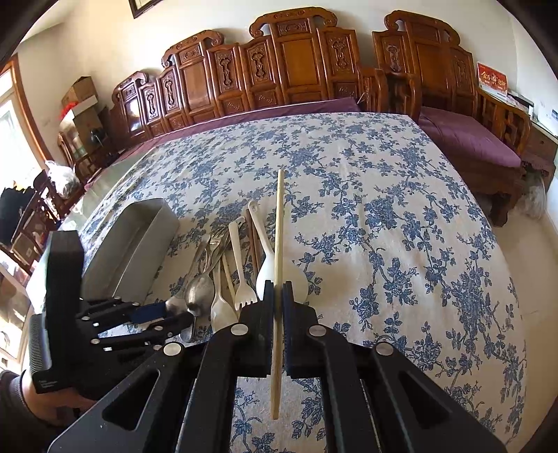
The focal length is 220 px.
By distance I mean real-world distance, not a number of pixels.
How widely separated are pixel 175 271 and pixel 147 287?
0.051 metres

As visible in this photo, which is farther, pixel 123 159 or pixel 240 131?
pixel 123 159

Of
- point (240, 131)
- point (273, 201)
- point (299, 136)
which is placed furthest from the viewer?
point (240, 131)

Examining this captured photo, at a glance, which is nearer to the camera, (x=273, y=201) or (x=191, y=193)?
(x=273, y=201)

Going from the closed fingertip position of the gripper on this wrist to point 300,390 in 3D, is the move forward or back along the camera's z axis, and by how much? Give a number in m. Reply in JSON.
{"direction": "forward", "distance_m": 0.027}

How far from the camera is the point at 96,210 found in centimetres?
51.3

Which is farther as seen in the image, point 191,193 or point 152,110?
point 152,110

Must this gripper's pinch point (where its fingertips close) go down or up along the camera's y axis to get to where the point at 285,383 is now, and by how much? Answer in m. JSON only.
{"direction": "down", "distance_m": 0.099}

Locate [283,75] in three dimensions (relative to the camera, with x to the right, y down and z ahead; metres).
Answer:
(0.034, -0.937, 1.002)

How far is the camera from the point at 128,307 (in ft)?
0.560

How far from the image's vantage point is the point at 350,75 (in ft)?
2.980

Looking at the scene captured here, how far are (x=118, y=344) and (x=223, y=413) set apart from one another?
0.448 feet

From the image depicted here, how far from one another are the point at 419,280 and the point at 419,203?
0.134 metres

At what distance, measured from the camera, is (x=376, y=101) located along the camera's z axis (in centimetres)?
63.5

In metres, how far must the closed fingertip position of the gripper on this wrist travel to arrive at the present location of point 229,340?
0.061

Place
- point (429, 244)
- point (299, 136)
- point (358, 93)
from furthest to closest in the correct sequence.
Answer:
point (358, 93) > point (299, 136) > point (429, 244)

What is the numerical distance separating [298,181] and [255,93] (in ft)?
3.574

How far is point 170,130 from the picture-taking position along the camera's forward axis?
1362 mm

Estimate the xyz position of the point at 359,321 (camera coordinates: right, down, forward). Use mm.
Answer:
(80, 85, 188)

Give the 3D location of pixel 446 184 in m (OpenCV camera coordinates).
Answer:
(0.298, -0.090, 0.285)

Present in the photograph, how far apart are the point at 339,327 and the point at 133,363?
0.182 metres

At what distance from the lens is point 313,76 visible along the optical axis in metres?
0.970

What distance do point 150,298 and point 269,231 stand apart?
0.197m

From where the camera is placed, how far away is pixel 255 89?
1089 mm

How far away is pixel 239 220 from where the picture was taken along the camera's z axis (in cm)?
31.9

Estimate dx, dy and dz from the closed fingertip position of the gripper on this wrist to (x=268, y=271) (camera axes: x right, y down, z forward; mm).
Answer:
(-10, 1, 92)

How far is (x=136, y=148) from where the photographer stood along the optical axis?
1.369 metres
